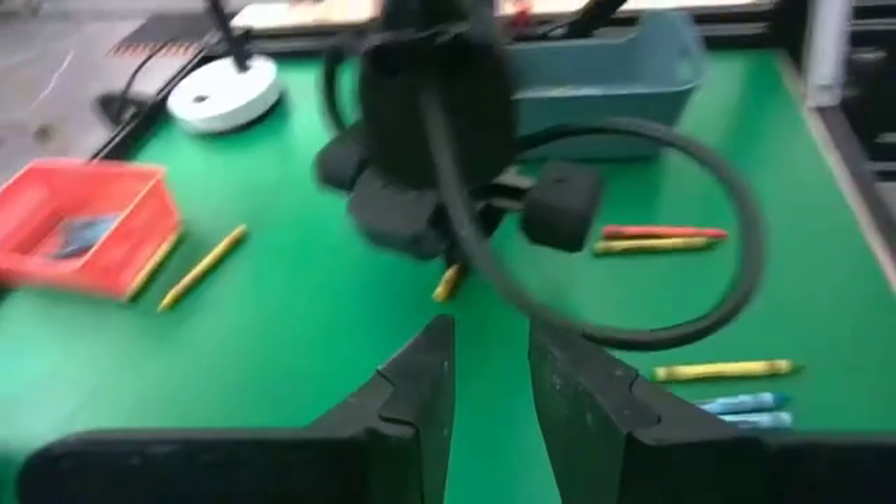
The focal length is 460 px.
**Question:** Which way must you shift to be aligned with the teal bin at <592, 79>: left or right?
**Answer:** right

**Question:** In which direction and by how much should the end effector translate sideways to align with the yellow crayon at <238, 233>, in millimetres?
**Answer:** left by 202 millimetres

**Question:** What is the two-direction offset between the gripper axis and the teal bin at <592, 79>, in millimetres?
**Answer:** right by 137 millimetres / up by 68 millimetres

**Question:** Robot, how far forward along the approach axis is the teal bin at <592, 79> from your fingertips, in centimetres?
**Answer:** 41.7 centimetres

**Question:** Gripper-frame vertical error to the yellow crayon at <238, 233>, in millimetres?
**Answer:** down by 63 millimetres

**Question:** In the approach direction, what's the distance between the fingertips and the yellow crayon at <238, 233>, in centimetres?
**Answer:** 29.0 centimetres

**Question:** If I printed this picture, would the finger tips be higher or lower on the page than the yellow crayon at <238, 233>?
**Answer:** lower

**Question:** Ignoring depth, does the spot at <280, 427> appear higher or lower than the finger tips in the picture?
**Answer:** lower

